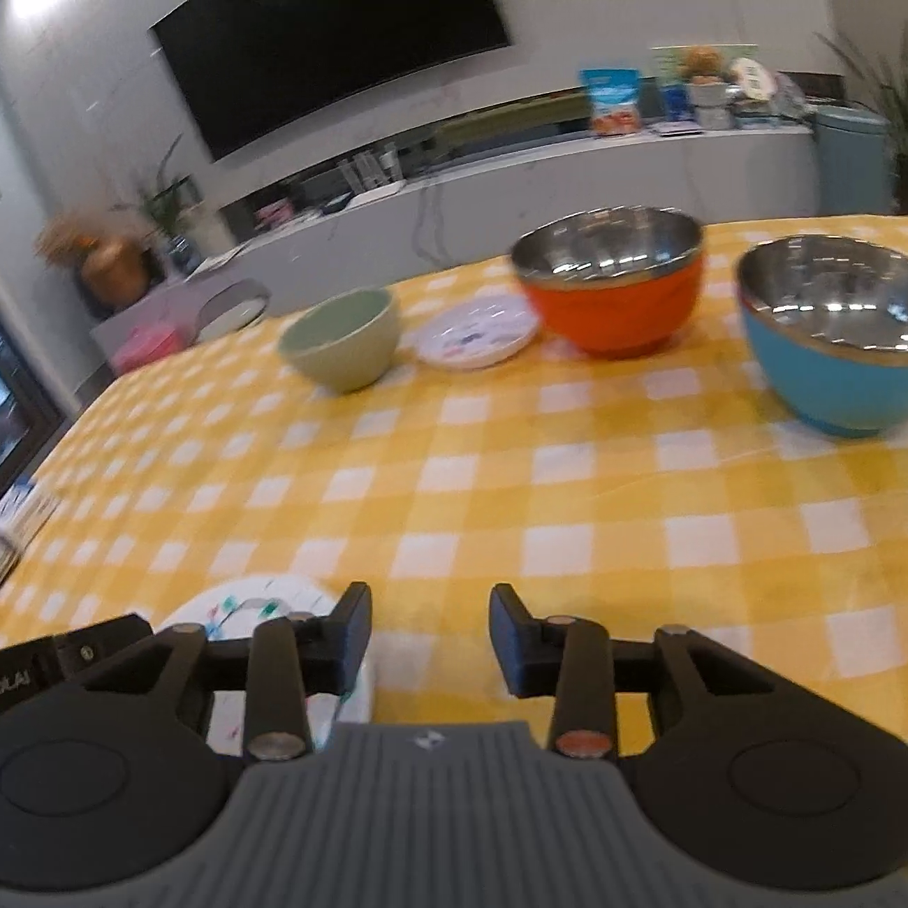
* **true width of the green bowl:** 83 mm
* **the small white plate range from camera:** 380 mm
